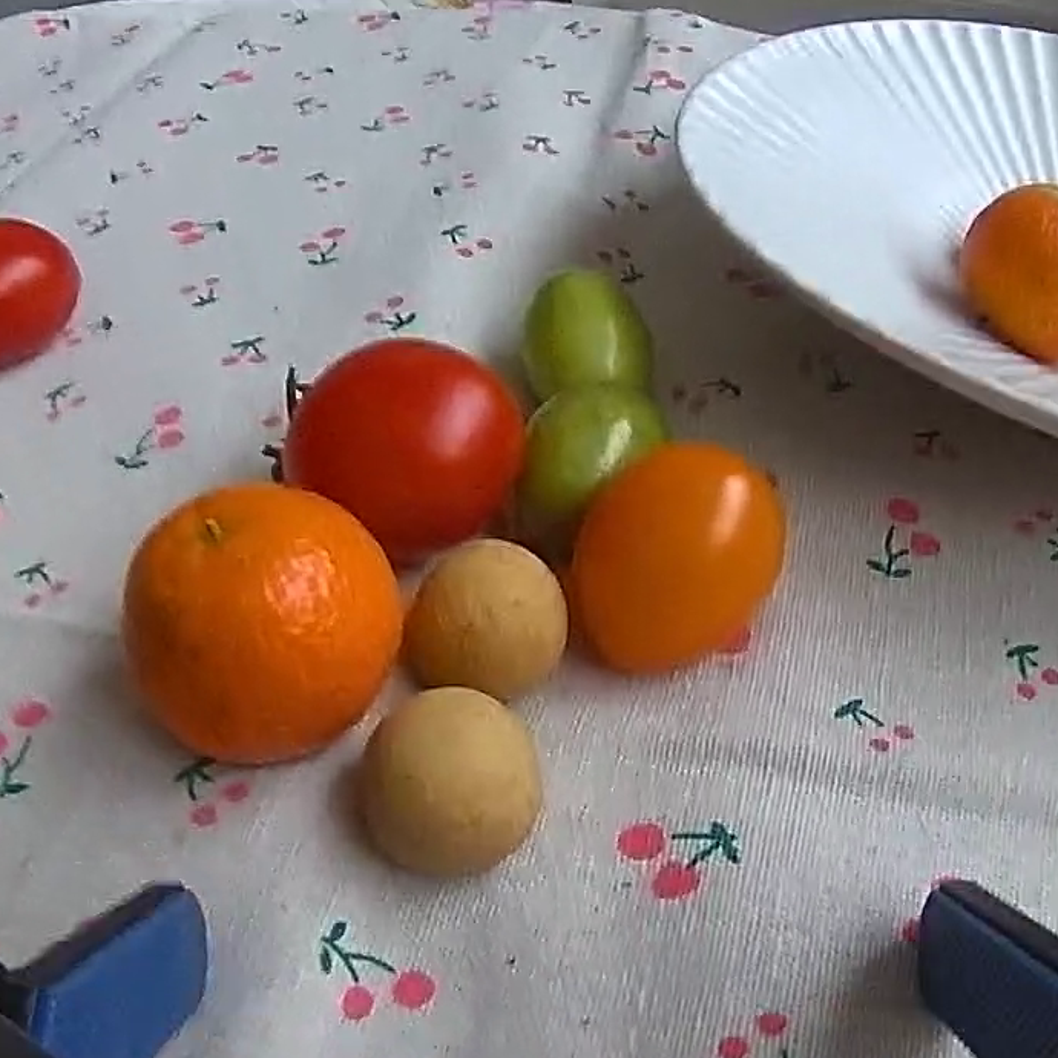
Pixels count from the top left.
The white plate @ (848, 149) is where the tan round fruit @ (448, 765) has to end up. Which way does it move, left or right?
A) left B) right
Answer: B) right
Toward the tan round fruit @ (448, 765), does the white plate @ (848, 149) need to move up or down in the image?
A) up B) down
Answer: B) down
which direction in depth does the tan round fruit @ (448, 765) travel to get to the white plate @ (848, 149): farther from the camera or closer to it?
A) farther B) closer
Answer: A) farther
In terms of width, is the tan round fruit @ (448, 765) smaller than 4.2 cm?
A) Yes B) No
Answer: A) Yes
